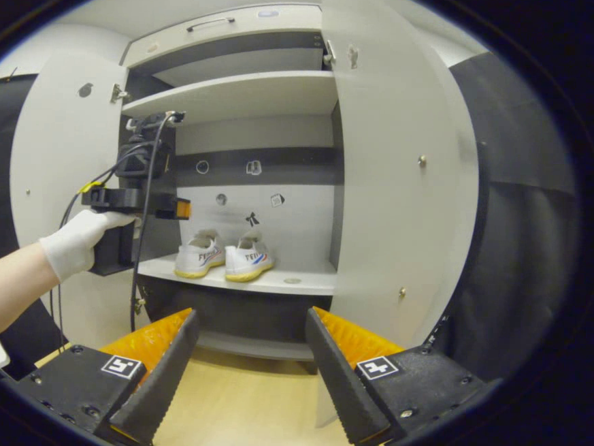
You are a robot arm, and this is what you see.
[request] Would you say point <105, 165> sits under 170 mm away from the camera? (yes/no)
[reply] No.
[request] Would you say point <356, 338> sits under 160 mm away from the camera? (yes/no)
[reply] Yes.
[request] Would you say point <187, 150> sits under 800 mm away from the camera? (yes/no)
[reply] Yes.
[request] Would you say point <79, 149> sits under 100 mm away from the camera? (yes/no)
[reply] No.
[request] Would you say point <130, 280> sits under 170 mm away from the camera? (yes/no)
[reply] No.
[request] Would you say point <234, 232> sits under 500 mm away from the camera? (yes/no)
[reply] No.
